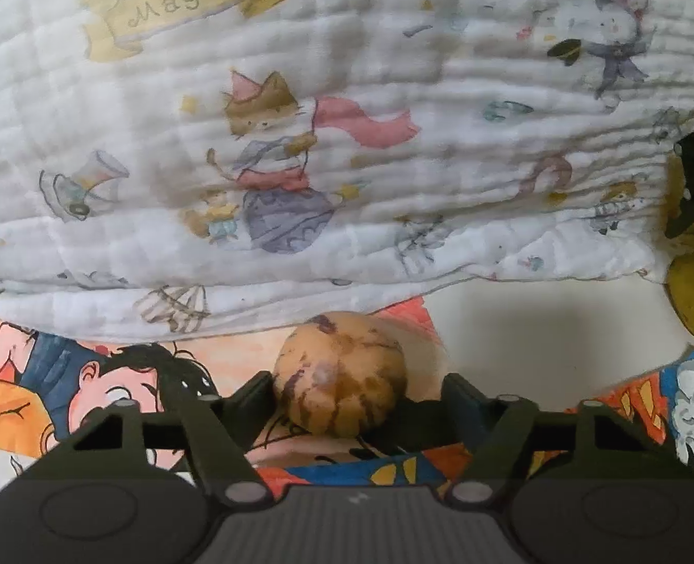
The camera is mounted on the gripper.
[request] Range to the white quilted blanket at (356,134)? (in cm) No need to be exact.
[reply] 14 centimeters
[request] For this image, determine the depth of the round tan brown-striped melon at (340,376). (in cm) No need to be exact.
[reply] 13 centimeters
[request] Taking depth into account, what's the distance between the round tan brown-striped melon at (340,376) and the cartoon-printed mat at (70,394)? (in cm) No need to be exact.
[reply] 14 centimeters
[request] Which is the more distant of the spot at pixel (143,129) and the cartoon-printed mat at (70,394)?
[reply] the cartoon-printed mat at (70,394)
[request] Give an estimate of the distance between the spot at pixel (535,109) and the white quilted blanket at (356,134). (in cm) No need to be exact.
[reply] 8 centimeters
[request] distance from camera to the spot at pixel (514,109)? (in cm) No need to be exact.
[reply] 14 centimeters
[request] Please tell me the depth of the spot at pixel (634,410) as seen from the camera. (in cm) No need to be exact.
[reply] 14 centimeters
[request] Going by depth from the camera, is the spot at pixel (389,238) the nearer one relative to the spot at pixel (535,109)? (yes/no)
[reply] no
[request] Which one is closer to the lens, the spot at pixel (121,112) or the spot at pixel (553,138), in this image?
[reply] the spot at pixel (121,112)
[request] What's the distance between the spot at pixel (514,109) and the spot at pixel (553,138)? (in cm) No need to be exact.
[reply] 3 centimeters
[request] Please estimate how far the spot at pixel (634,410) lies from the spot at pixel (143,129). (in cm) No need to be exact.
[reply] 25 centimeters
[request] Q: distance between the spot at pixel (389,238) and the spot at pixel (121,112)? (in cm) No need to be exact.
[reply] 13 centimeters
